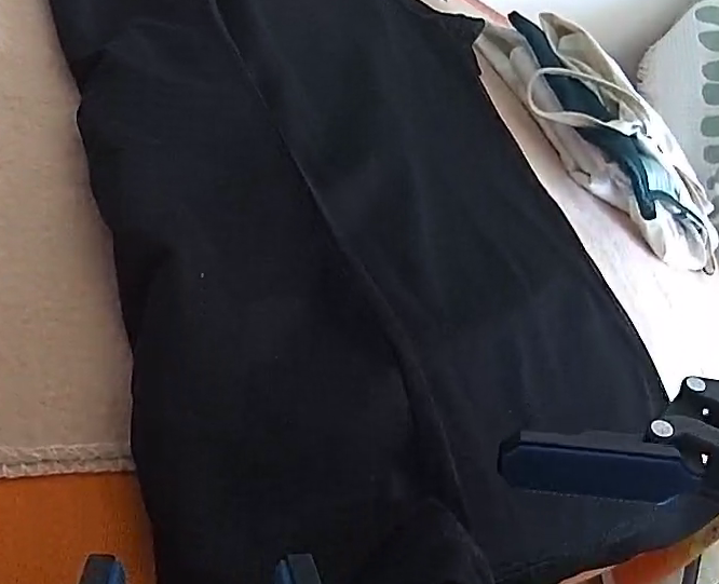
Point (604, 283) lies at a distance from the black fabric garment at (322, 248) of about 8.7 in.
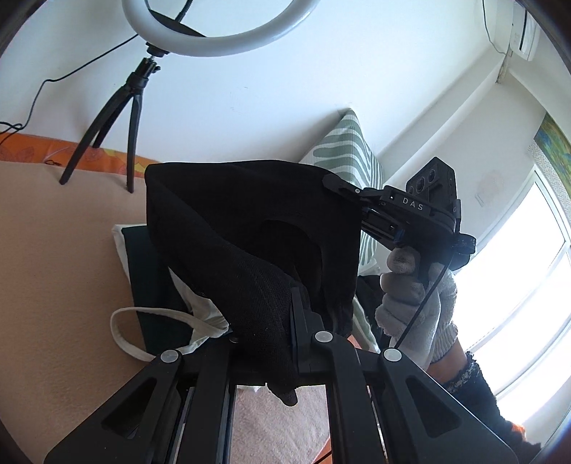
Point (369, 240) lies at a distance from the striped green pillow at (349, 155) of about 18.1 in.
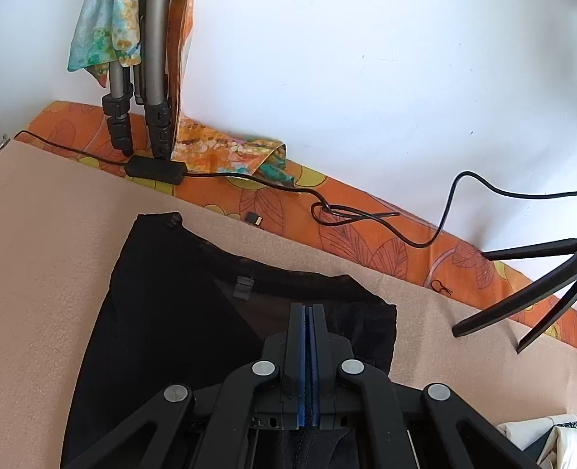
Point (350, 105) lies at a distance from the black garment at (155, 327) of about 9.3 in.
